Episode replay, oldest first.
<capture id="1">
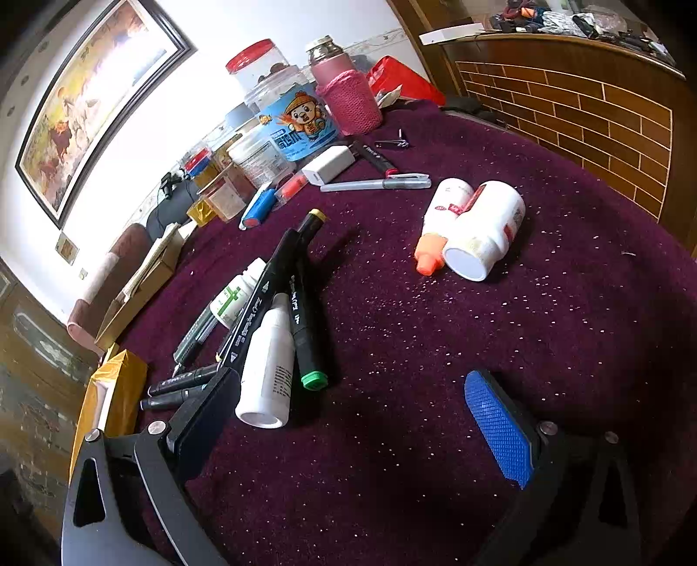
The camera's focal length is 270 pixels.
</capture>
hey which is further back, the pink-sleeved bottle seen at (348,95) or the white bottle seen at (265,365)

The pink-sleeved bottle

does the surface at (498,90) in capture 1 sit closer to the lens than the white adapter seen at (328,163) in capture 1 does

No

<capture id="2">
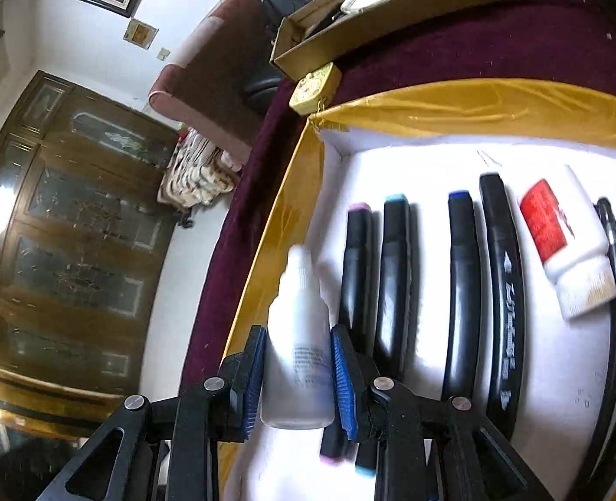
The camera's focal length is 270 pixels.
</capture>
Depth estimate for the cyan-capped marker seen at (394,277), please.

Roughly 12.4 cm

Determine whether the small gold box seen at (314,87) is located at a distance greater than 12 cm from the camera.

Yes

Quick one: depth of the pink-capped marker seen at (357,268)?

Roughly 13.8 cm

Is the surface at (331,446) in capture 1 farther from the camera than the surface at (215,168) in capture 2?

No

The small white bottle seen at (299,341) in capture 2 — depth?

Roughly 10.2 cm

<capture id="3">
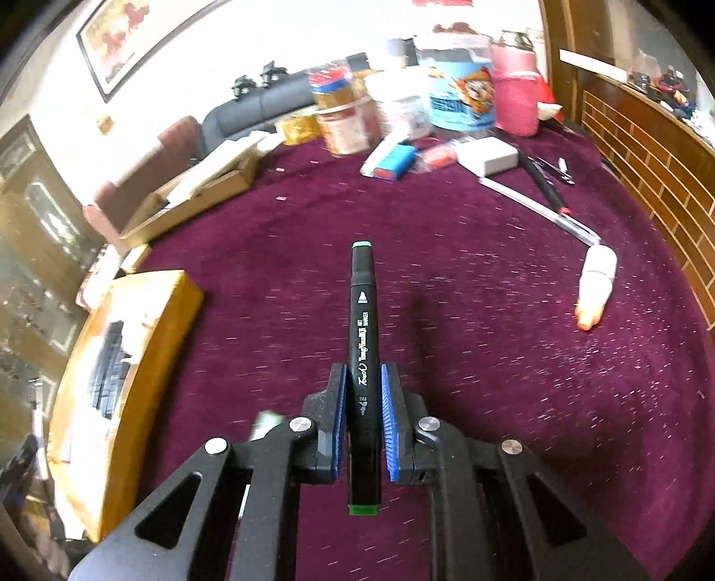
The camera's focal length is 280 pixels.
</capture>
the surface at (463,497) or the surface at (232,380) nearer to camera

The surface at (463,497)

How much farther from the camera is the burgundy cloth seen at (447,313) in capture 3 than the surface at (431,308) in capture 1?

4.2 cm

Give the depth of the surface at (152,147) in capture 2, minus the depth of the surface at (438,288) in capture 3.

228.8 cm

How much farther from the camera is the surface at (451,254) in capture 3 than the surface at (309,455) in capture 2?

9.2 cm

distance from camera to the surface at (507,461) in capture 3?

Roughly 6.1 cm

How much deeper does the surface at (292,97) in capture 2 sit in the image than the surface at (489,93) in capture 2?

Roughly 15.6 cm

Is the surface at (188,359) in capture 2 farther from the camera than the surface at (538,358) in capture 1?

Yes

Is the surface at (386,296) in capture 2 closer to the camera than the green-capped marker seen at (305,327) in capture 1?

Yes

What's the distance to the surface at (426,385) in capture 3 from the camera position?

Roughly 16.4 cm

